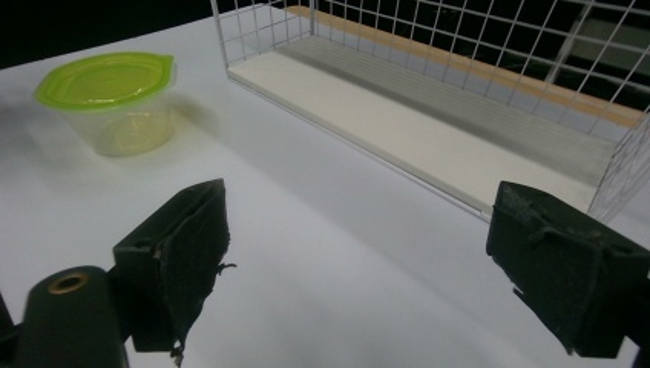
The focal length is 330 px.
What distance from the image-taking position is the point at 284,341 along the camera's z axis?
0.193 metres

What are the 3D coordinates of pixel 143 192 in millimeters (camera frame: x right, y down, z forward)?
(-150, 6, 276)

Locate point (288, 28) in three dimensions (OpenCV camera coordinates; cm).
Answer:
(-5.5, -24.7, 52.3)

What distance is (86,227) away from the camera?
0.249m

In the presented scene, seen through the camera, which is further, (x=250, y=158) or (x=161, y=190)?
(x=250, y=158)

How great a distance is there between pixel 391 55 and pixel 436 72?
0.218 ft

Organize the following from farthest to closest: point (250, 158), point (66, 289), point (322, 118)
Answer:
1. point (322, 118)
2. point (250, 158)
3. point (66, 289)

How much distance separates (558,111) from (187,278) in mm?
423

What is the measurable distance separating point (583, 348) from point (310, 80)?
0.366 metres

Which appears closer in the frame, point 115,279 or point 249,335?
point 115,279

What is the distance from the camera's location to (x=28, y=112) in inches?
14.00

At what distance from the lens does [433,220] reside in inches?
10.23

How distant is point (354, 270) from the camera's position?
0.227 metres

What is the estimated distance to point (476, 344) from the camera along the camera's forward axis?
19.3cm

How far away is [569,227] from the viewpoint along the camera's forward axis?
67 mm

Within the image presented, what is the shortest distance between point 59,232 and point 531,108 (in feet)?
1.502

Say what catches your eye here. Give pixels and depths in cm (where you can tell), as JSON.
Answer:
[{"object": "white wire rack", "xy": [460, 92]}, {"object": "yellow-green lid", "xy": [108, 95], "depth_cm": 26.9}]

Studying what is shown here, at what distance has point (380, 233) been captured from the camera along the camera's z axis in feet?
0.821
